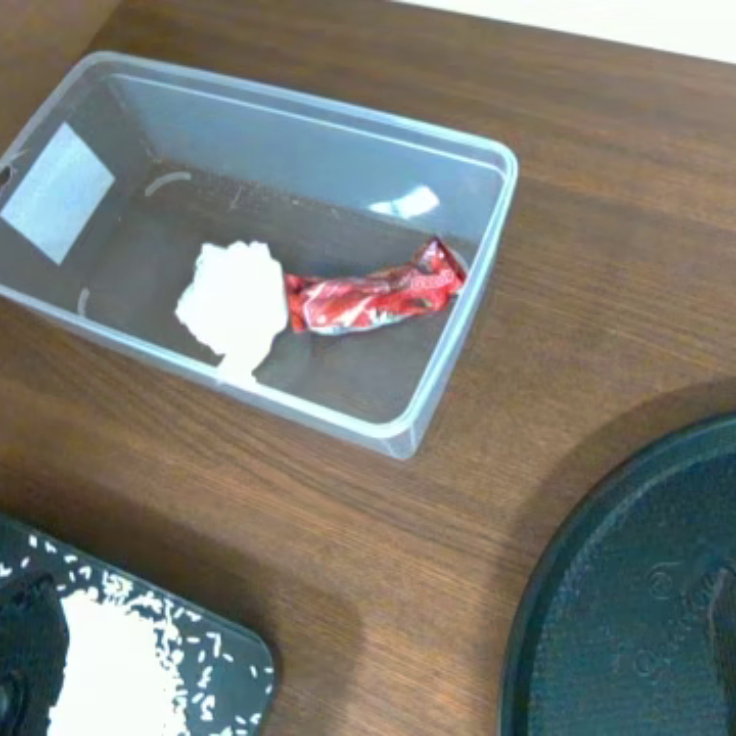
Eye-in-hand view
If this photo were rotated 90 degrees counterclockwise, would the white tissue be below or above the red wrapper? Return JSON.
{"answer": "below"}
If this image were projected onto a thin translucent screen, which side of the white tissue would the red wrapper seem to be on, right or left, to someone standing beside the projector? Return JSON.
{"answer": "right"}
